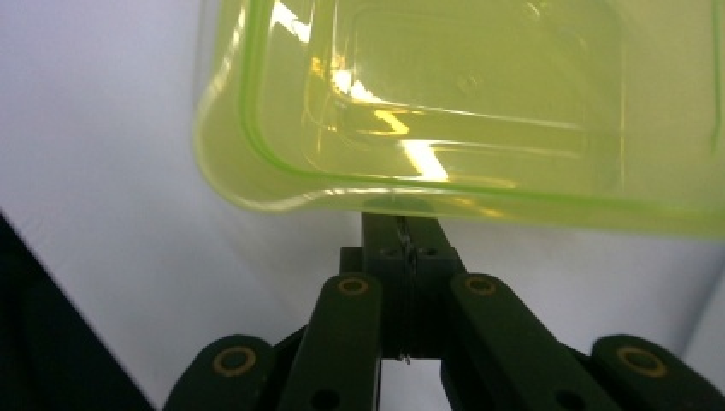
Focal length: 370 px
Input: Next, the distance between the spot at (635, 21) and the spot at (563, 257).
Options: 5.8 centimeters | 10.6 centimeters
Output: 10.6 centimeters
Input: How far off is the spot at (414, 62) from the spot at (98, 242)?
Options: 6.2 centimeters | 3.0 centimeters | 12.7 centimeters
Output: 12.7 centimeters
Input: How far away from the viewer does the spot at (635, 21) sit?
Options: 15.6 centimeters | 8.5 centimeters
Output: 15.6 centimeters
Input: What's the distance to the spot at (563, 257) from the camera position?
Options: 3.9 centimeters | 14.0 centimeters | 7.4 centimeters
Output: 14.0 centimeters
Input: The spot at (294, 213) is how far from the camera?
Options: 6.3 centimeters | 11.7 centimeters
Output: 11.7 centimeters
